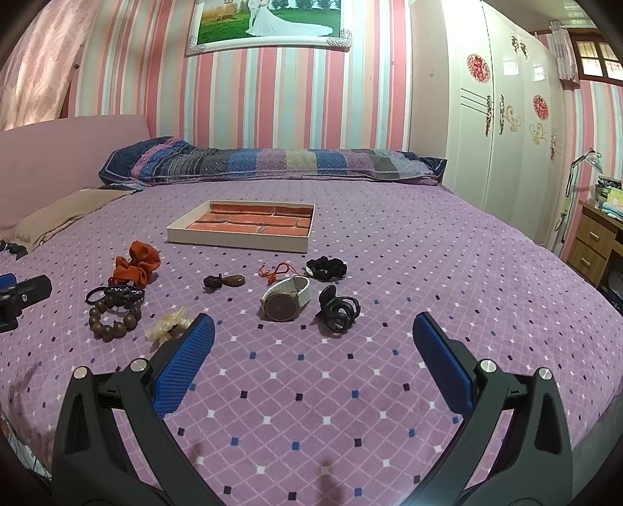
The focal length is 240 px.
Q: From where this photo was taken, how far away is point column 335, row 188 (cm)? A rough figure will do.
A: 107 cm
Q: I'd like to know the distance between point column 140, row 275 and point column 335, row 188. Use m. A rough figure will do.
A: 0.90 m
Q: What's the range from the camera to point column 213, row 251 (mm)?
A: 468 mm
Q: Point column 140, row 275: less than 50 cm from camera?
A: Yes
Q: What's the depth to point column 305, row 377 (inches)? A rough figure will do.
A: 9 in
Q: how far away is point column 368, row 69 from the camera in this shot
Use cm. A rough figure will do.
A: 150 cm
